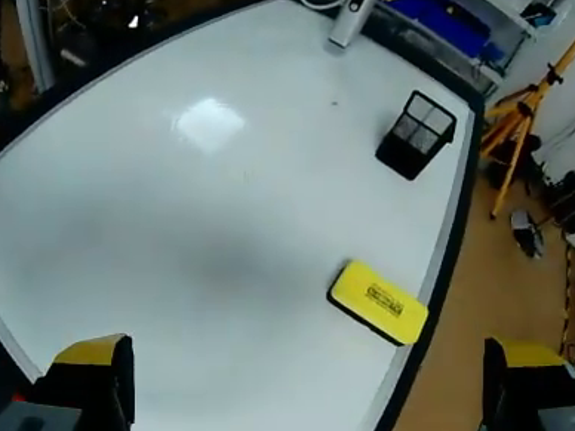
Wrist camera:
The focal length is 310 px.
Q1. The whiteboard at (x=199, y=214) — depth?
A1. 0.341 m

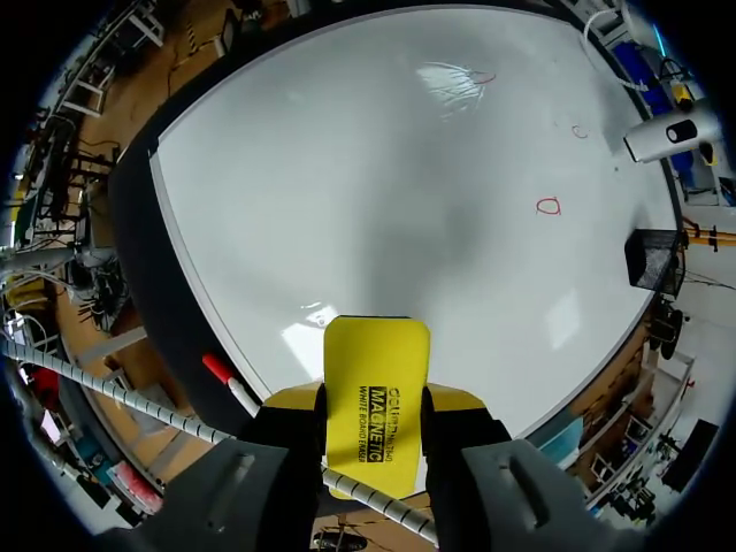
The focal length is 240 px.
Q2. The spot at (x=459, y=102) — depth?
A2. 0.183 m

